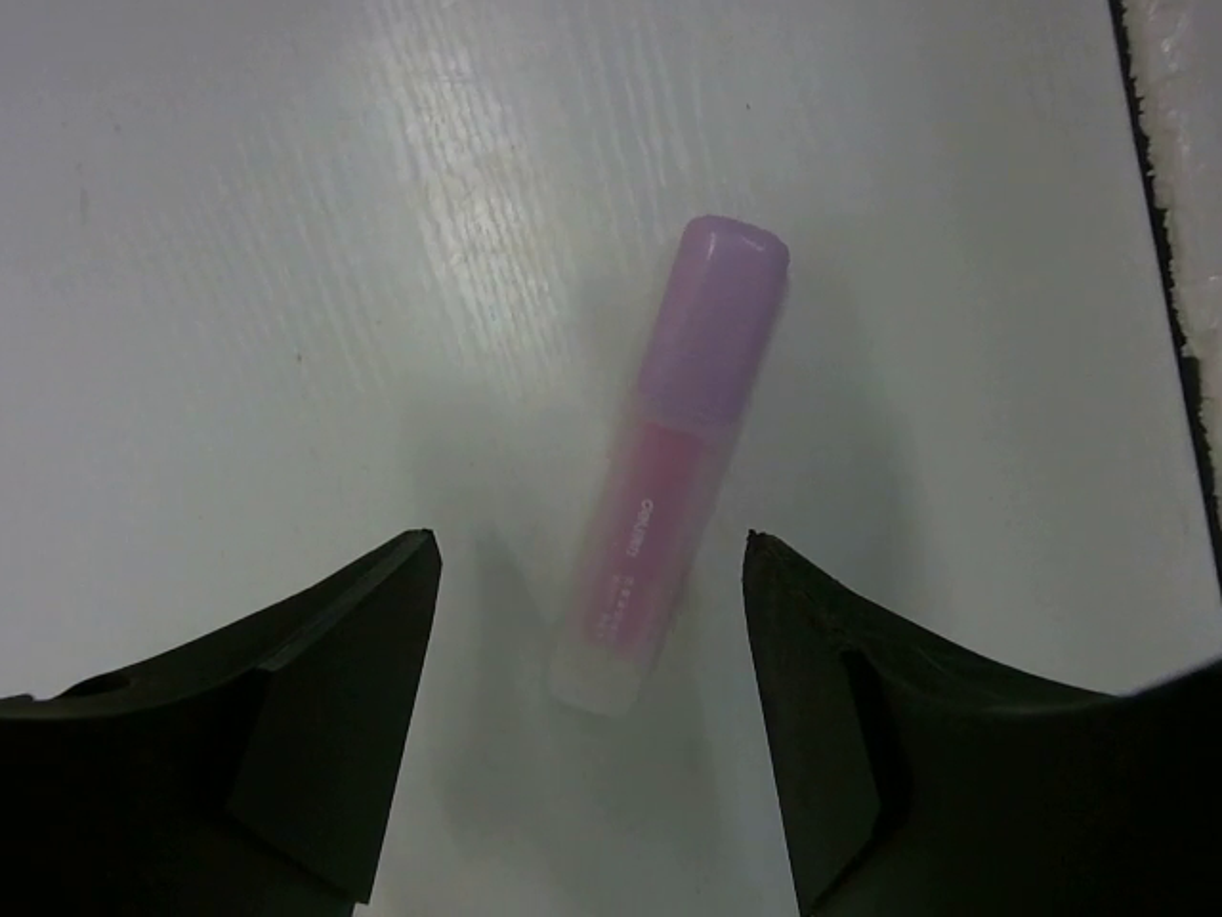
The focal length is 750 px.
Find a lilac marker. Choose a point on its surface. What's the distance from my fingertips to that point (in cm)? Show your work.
Where the fingertips would meet: at (584, 552), depth ≈ 14.9 cm
Lilac marker: at (715, 323), depth ≈ 17.3 cm
Ahead = object depth − fingertip depth = 17.3 − 14.9 = 2.4 cm
Right of the fingertips ≈ 2.9 cm
Down from the fingertips ≈ -5.0 cm
Total distance = √(ahead² + right² + down²) = √(2.4² + 2.9² + (-5.0)²) = 6.3 cm
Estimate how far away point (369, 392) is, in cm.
17.7
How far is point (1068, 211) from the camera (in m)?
0.172
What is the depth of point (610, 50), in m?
0.164
